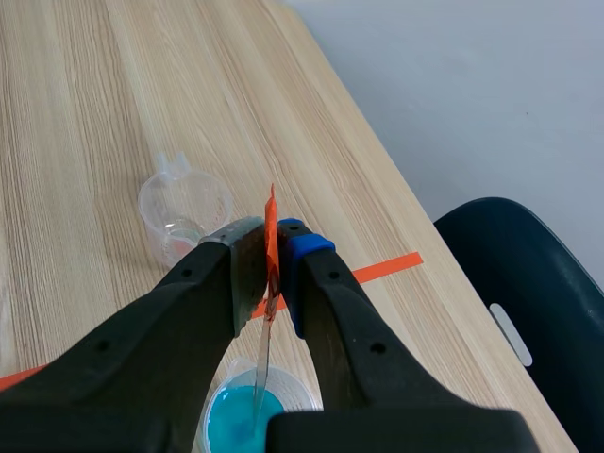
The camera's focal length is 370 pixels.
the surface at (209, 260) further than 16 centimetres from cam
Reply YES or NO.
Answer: NO.
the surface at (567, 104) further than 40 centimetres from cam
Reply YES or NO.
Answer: YES.
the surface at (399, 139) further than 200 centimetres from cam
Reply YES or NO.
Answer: NO.
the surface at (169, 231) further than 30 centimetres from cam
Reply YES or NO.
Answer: YES.
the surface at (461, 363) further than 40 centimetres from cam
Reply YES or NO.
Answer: YES.
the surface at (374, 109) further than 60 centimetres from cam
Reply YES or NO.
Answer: YES.
